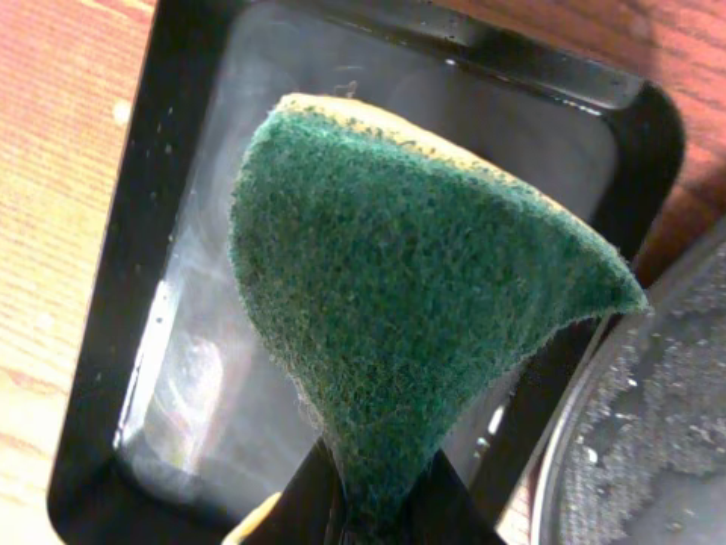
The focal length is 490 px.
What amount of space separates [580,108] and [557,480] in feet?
0.538

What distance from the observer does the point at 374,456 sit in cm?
7.1

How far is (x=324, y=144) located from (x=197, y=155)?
17.3 cm

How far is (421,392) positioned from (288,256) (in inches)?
1.07

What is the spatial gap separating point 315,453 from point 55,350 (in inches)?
9.45

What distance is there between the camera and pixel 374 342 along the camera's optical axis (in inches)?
2.72

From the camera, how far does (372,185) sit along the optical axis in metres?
0.068

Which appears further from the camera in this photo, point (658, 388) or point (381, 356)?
point (658, 388)

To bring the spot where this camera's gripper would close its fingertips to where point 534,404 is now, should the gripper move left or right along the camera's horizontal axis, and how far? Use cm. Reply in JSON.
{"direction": "right", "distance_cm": 7.1}

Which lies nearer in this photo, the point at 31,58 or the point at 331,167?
the point at 331,167

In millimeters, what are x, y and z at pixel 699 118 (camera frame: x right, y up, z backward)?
(132, 60, -188)

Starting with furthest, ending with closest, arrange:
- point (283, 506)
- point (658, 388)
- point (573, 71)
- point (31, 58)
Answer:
1. point (31, 58)
2. point (658, 388)
3. point (573, 71)
4. point (283, 506)

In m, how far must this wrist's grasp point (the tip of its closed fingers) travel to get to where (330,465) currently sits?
0.024

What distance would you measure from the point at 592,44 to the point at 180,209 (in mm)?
189

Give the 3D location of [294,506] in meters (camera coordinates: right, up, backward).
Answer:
(-0.009, -0.030, -0.062)

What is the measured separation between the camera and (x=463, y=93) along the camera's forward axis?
0.199 m

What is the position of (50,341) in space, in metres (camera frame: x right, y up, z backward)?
(-0.164, -0.036, -0.260)

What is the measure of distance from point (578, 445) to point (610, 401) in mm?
25

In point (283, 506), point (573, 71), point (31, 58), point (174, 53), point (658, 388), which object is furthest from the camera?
point (31, 58)

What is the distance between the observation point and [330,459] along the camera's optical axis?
74 mm

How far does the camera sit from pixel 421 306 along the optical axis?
6.8cm

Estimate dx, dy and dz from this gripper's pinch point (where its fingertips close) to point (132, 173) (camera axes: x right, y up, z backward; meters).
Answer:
(-0.092, 0.073, -0.098)

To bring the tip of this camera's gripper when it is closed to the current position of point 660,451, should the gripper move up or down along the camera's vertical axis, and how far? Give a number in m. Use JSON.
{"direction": "down", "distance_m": 0.046}

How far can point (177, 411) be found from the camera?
0.253 m

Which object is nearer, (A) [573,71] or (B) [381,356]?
(B) [381,356]

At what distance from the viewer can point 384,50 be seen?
7.95 inches

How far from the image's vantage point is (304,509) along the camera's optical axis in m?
0.062
